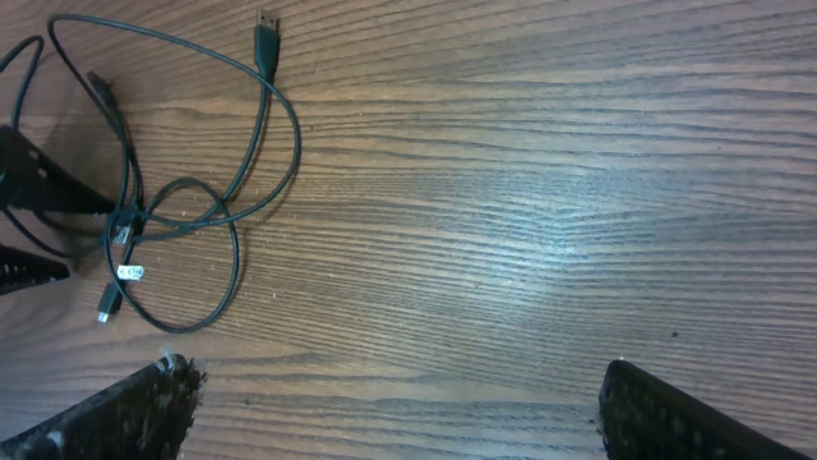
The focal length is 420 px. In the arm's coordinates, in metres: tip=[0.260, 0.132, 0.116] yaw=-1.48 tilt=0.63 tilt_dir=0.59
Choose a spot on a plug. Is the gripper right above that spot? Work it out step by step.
Plug: pixel (268, 40)
Spot straight below the gripper: (484, 322)
Error right in the picture ≈ -0.139 m
Error up in the picture ≈ 0.177 m
Picture right, in the arm's axes = (cos(yaw), sin(yaw)) = (cos(-1.48), sin(-1.48)) = (0.091, -0.996)
Picture up, in the arm's axes = (-sin(yaw), cos(yaw)) = (0.996, 0.091)
Move = error right × picture right + error up × picture up = -0.139 × (0.091, -0.996) + 0.177 × (0.996, 0.091) = (0.164, 0.155) m
Target = tip + move = (0.260, 0.132) + (0.164, 0.155) = (0.424, 0.287) m
Length of the move = √(0.164² + 0.155²) = 0.226 m
Lined up (within 0.02 m)? 0.226 ≥ 0.02, so no
